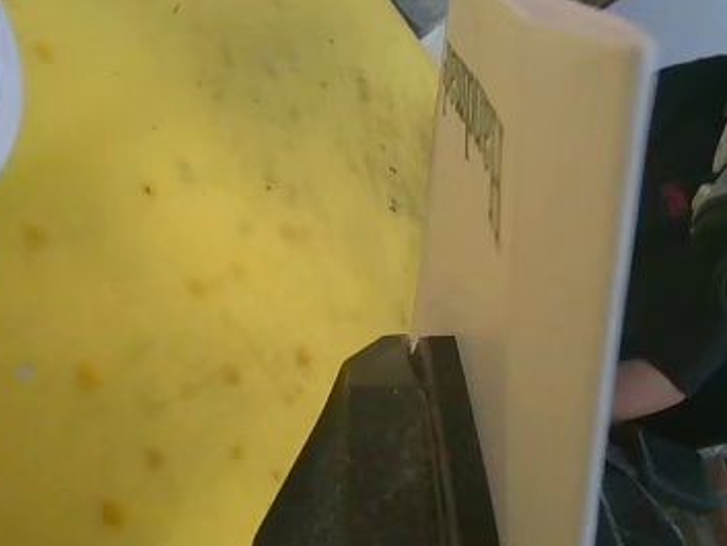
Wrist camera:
Query: Depth-wise, which is further back, point (266, 58) or point (79, 42)?
Result: Point (266, 58), by depth.
Query: How much farther away does point (157, 134) sit than point (505, 425)? [inches]
Result: About 6 inches further away.
Query: For this image, is the camera closer to point (71, 202) or not, when compared with point (303, 66)? Write 1 for yes and 0 for no.
Result: 1
Query: distance from camera to point (190, 293)? [inches]
Result: 8 inches.
